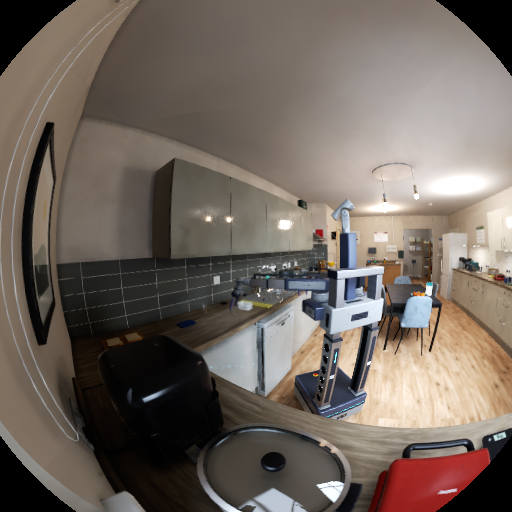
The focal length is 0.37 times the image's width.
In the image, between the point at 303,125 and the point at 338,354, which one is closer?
the point at 338,354

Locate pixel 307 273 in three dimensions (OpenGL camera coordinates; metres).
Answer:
(0.523, -0.178, -1.860)

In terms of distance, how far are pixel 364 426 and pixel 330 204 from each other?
461.1cm

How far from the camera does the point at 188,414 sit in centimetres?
32.6

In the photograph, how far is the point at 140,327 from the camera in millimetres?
1180

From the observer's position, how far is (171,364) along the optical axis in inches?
14.24

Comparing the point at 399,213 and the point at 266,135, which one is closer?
the point at 266,135

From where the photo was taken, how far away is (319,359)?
2.159 metres

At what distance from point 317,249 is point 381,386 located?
332.0cm

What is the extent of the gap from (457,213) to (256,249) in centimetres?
632.4

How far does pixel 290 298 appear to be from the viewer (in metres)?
2.056

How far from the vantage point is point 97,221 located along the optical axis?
3.170 feet

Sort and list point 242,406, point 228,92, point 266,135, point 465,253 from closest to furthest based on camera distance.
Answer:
point 242,406
point 228,92
point 266,135
point 465,253

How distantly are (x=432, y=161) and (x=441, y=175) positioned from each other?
61.3 centimetres

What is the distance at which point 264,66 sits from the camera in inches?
26.84

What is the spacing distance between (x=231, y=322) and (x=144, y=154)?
1556 mm

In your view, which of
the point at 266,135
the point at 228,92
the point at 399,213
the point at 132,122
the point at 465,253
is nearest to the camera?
the point at 228,92

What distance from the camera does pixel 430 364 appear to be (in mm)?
1367

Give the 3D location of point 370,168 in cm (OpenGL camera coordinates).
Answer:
(153.1, 117.0, -200.8)

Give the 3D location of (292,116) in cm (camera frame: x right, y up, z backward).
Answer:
(28.9, 110.4, -118.9)

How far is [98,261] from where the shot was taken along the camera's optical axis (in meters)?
0.978

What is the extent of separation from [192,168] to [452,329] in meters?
4.549

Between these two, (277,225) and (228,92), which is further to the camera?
(277,225)
